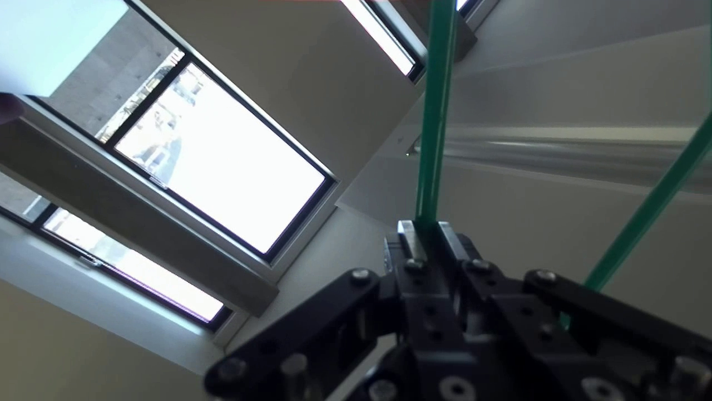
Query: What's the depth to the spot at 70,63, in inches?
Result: 89.6 in
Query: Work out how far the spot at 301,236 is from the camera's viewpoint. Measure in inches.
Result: 137.9 in
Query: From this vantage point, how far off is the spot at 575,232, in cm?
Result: 108.7 cm
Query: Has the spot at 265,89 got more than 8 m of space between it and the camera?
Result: nope
